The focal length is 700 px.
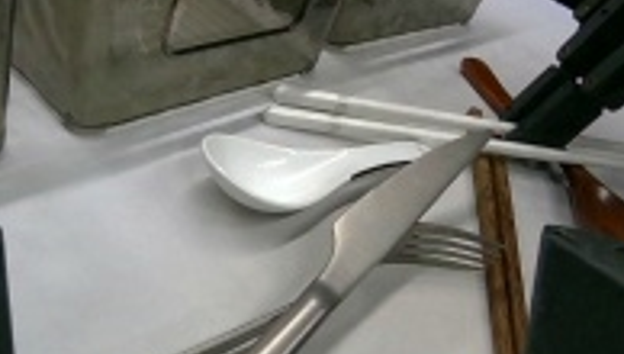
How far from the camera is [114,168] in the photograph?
0.26m

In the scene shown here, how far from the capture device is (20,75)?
0.29 meters

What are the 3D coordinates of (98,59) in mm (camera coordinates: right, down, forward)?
(-79, -43, 251)

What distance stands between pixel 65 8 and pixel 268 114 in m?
0.11

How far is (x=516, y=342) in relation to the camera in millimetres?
258

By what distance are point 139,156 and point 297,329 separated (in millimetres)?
106

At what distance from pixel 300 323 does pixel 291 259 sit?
0.05m

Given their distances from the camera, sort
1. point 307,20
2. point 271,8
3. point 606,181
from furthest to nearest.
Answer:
point 606,181
point 307,20
point 271,8

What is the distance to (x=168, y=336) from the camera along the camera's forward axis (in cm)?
21.1

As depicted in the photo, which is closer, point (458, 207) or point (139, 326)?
point (139, 326)

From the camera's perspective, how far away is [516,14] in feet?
1.78

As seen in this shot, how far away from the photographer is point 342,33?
396 millimetres

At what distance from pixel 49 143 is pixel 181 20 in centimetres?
7.0

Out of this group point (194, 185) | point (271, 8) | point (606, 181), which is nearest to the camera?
point (194, 185)

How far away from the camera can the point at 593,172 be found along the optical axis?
1.281ft

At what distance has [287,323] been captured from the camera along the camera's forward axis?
0.21 meters

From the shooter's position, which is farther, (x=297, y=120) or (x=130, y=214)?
(x=297, y=120)

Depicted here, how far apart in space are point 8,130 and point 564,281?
225mm

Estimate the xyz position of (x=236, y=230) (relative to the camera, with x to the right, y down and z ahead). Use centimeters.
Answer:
(-2.9, 2.0, 26.0)

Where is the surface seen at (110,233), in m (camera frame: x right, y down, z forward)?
(-0.070, 0.020, 0.236)

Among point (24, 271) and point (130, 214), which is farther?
point (130, 214)

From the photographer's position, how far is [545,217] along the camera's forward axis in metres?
0.34

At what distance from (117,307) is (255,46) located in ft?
0.49
